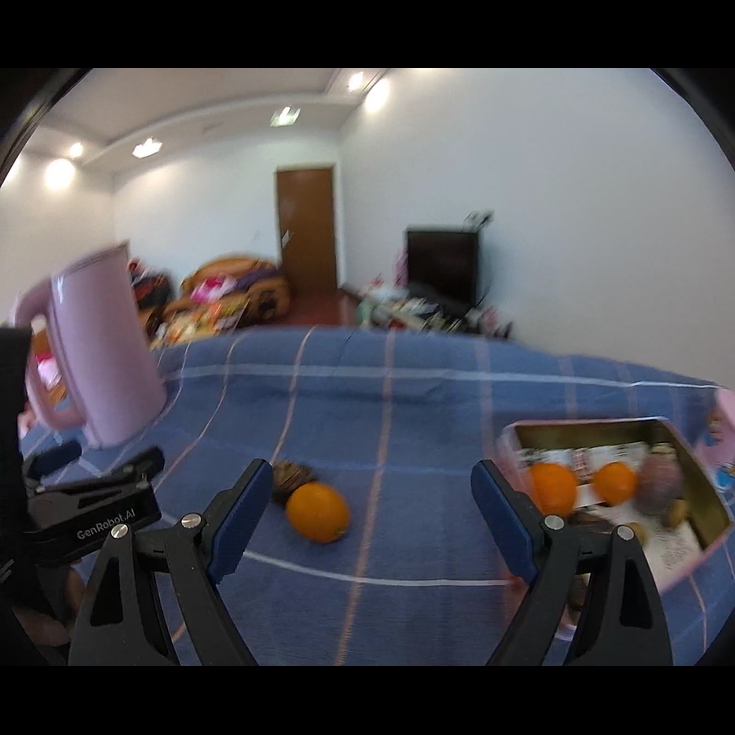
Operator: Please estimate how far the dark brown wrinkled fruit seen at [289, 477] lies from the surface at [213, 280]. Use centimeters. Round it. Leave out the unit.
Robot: 351
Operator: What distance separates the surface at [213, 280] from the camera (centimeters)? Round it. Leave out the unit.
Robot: 286
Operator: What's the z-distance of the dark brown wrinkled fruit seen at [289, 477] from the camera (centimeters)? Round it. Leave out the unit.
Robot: 18
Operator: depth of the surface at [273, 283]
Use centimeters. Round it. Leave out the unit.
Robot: 290
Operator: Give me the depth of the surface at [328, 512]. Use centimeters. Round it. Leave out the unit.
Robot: 15
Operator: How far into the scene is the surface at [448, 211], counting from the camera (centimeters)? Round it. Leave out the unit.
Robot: 155
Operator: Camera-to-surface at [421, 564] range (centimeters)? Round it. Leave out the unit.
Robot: 14
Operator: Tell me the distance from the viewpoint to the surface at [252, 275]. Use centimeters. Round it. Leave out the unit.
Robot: 304
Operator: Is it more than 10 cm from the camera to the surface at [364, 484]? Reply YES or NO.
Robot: YES
